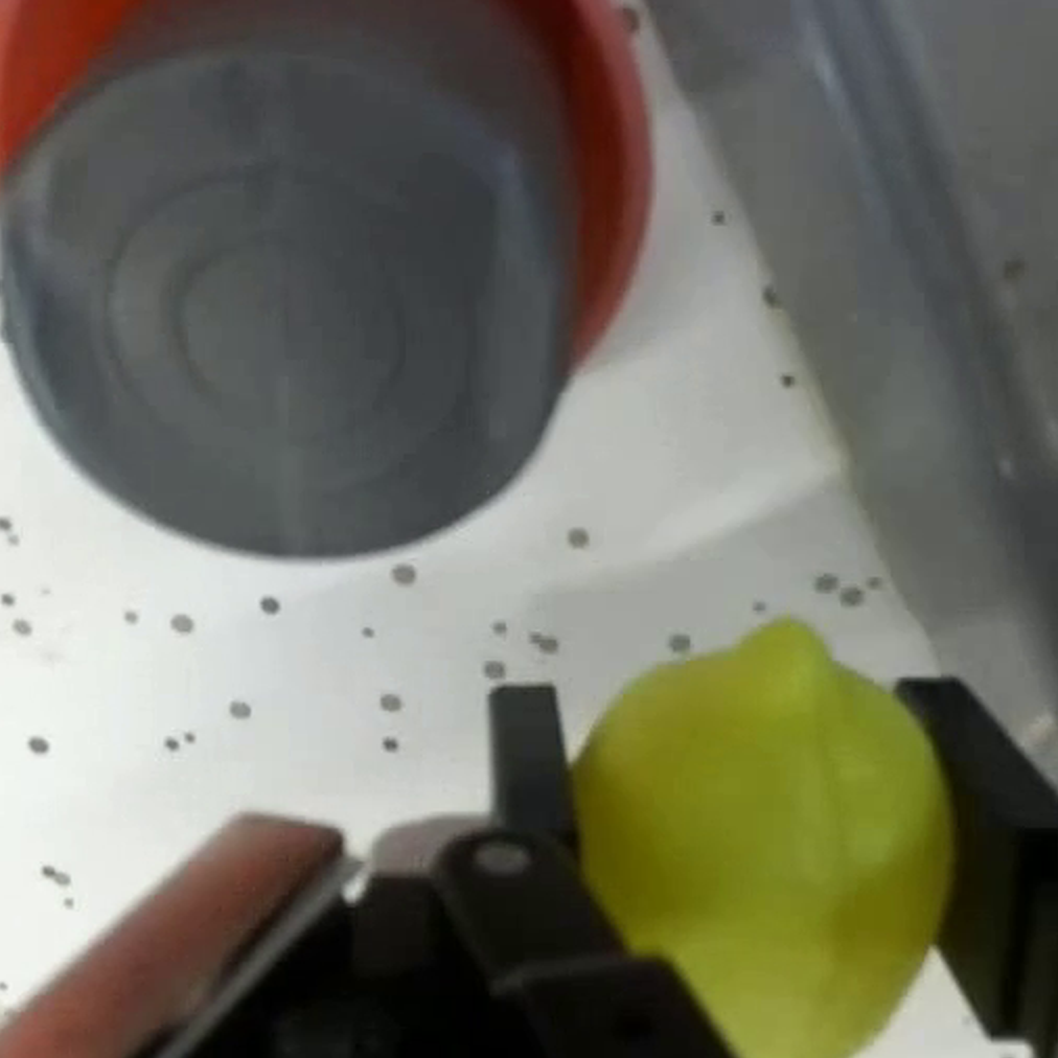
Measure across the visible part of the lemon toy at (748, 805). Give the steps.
True span ≈ 3.9 cm
Edge pixels: (634, 681), (913, 984)
Span in the image = sqrt((913 - 634)^2 + (984 - 681)^2) = 412 px
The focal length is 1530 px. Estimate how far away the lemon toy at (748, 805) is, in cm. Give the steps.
Depth = focal length * true span / span in the image = 1530 * 3.9 / 412 = 14.5 cm
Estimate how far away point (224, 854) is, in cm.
12.2
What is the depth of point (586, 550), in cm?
19.6
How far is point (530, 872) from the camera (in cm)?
12.2
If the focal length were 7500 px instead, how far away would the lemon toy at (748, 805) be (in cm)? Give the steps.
Depth = focal length * true span / span in the image = 7500 * 3.9 / 412 = 71.0 cm
